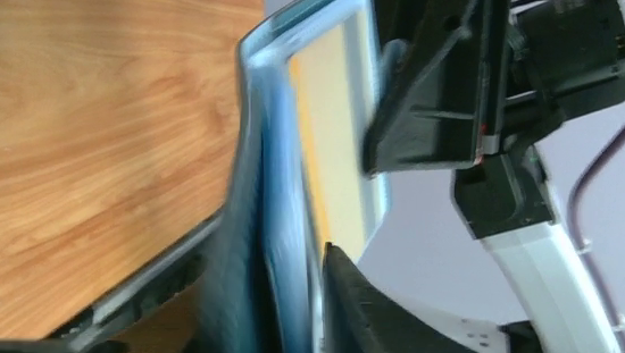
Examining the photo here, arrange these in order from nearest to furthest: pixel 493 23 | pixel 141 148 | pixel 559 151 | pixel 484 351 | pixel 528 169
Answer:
1. pixel 493 23
2. pixel 528 169
3. pixel 141 148
4. pixel 484 351
5. pixel 559 151

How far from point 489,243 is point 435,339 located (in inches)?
12.25

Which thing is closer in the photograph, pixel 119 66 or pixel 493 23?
pixel 493 23

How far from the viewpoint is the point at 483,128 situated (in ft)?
0.796

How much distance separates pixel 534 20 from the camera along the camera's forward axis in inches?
11.40

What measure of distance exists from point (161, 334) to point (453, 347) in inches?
1.85

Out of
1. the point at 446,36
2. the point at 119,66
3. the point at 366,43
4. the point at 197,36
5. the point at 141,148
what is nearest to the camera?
the point at 366,43

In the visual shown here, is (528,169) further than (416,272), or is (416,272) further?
(416,272)

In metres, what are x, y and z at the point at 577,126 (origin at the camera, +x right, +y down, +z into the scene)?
(0.357, -0.067, 0.681)

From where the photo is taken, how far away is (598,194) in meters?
0.699

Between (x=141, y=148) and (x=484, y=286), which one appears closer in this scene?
(x=141, y=148)

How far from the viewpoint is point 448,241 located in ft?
2.490

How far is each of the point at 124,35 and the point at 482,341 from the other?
16.99 inches

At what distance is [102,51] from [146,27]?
65mm

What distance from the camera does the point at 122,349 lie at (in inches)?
2.79

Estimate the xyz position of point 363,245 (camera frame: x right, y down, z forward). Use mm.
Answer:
(20, 27, 193)

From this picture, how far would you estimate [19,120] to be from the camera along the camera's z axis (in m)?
0.301

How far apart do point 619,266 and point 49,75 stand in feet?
2.486

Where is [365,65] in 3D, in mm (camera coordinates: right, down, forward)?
(18, -38, 170)

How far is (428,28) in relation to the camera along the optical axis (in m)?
0.214

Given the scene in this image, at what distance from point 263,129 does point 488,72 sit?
0.170 m

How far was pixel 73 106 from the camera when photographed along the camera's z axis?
347 mm

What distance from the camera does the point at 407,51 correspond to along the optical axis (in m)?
0.207
